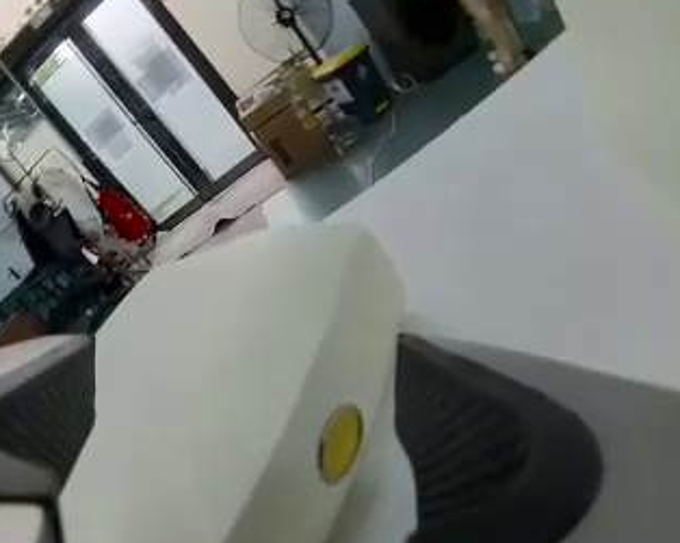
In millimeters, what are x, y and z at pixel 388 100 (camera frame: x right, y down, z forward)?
(429, -1256, 2312)

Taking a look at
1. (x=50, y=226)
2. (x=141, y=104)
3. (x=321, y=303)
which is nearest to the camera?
(x=321, y=303)

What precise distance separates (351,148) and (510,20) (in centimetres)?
128.5

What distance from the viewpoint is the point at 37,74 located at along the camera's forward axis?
183.7 cm

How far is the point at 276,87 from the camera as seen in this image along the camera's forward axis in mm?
2157

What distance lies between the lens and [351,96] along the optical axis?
214.6 centimetres

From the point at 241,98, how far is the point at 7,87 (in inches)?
99.19

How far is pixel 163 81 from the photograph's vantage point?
2.35 metres

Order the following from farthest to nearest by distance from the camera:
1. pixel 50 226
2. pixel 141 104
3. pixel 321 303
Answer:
pixel 141 104 → pixel 50 226 → pixel 321 303

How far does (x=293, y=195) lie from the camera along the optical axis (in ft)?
7.29

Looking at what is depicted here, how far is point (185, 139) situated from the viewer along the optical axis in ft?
8.96

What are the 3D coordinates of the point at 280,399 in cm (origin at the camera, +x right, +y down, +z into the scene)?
(-2.1, 5.1, 13.0)

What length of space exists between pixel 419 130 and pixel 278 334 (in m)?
2.06

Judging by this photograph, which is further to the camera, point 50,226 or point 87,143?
point 87,143

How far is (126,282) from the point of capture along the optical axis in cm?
255.1

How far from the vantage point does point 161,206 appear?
9.908 feet

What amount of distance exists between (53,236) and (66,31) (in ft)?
6.84

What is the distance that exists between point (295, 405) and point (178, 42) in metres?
3.25

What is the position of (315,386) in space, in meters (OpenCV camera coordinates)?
(-0.008, 0.046, 0.134)

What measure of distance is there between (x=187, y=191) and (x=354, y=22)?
2334mm

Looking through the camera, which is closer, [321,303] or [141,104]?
[321,303]

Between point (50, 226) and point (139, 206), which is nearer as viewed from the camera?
point (50, 226)

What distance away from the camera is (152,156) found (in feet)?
8.88
